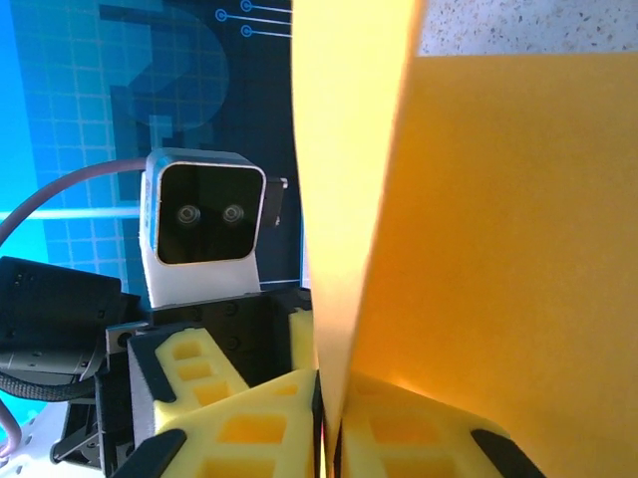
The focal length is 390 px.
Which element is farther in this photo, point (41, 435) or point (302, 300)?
point (41, 435)

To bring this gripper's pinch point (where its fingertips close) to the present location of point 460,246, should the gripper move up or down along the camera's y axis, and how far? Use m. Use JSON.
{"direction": "up", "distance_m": 0.033}

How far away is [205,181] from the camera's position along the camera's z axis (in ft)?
0.49

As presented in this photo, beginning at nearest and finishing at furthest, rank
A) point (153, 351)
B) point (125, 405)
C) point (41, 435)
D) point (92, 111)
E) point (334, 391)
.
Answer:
point (334, 391)
point (153, 351)
point (125, 405)
point (41, 435)
point (92, 111)

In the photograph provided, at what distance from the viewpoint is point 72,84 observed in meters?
0.57

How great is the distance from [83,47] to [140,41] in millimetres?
78

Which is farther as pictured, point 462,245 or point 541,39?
point 541,39

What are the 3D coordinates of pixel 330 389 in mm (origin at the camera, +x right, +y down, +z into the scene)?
(2, 26, 68)

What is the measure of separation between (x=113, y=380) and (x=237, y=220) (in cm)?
7.8

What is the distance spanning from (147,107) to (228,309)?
1.814ft

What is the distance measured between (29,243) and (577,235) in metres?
0.70

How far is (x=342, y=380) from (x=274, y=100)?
65.3 cm

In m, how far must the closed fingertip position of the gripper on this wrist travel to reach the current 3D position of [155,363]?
0.06

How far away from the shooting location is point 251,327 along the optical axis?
17.0 centimetres

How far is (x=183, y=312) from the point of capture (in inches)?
6.11

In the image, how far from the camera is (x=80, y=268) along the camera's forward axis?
2.034ft

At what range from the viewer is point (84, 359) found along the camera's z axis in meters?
0.20

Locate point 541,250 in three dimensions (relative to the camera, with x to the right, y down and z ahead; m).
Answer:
(0.087, 0.003, 0.152)

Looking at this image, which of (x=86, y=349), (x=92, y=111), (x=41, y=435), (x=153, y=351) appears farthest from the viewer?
(x=92, y=111)

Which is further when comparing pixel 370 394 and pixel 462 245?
pixel 462 245

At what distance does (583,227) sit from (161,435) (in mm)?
157

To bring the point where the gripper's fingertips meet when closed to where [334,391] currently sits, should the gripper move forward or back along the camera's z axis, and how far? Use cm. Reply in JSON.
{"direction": "back", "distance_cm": 2.6}

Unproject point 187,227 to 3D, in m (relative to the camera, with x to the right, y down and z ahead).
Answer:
(-0.053, -0.006, 0.155)

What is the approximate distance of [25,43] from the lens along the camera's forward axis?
0.54 m

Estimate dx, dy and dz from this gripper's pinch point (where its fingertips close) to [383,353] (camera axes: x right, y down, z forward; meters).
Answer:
(0.023, 0.009, 0.061)

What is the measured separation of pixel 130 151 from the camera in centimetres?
61.3

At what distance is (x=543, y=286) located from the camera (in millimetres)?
151
